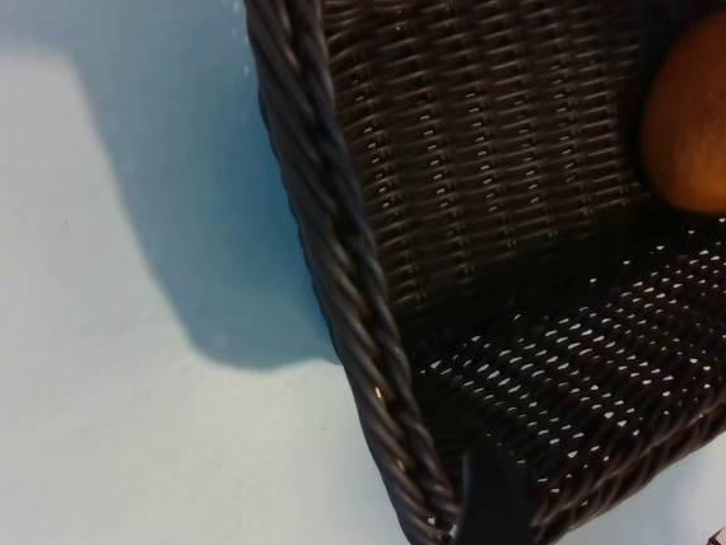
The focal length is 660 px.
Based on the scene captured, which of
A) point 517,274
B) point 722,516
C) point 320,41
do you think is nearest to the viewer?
point 320,41

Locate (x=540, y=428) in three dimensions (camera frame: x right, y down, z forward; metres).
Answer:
(0.055, 0.049, 0.204)

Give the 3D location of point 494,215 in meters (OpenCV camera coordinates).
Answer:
(0.049, -0.021, 0.244)

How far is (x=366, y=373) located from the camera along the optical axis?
0.510 ft

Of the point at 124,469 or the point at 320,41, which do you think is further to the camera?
the point at 124,469

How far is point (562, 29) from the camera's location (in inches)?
9.43

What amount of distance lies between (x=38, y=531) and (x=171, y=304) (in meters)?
0.08

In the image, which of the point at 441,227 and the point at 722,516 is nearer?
the point at 441,227

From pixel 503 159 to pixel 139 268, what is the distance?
13.2 centimetres

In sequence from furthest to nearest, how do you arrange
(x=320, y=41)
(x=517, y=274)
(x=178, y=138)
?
(x=517, y=274) > (x=178, y=138) > (x=320, y=41)

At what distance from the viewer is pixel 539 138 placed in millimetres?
246

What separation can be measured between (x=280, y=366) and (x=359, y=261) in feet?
0.30

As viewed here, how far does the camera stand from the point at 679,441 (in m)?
0.20

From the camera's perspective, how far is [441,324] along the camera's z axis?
0.791 ft

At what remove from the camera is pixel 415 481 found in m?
0.17

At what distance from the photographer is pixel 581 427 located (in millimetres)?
202

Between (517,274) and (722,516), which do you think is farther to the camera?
(722,516)

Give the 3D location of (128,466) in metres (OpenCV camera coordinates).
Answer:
(-0.074, 0.061, 0.210)

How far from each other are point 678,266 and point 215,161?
0.19m

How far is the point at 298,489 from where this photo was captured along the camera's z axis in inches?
9.65

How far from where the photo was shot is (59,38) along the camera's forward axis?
6.80 inches

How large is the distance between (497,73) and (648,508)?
0.27 m

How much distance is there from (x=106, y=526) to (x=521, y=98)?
0.20 m
